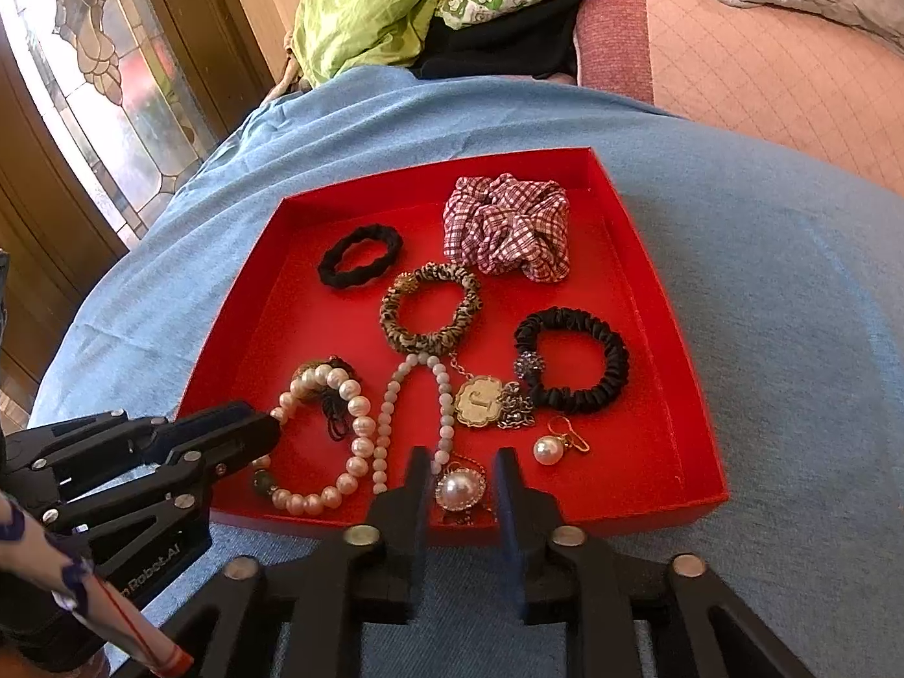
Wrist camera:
distance from camera to the pearl earring @ (550, 447)	0.150 meters
true width of the gold pendant @ (478, 401)	0.020 meters
the gold pendant @ (478, 401)/the red tray @ (652, 471) farther from lens	the gold pendant
